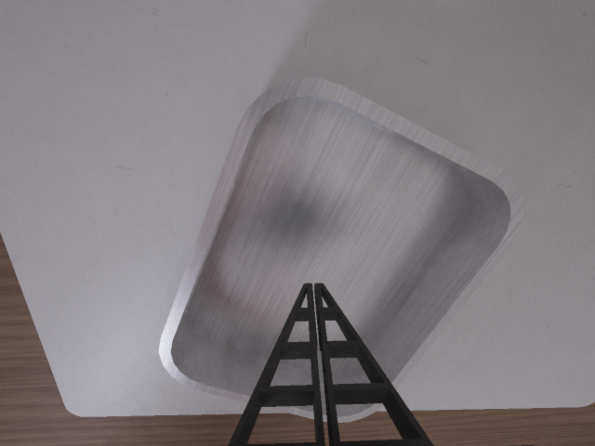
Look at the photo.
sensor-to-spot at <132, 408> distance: 220 mm.
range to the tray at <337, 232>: 169 mm.
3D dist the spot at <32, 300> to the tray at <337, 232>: 191 mm.
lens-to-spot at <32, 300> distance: 179 mm.
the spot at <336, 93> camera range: 112 mm.
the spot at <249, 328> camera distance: 193 mm.
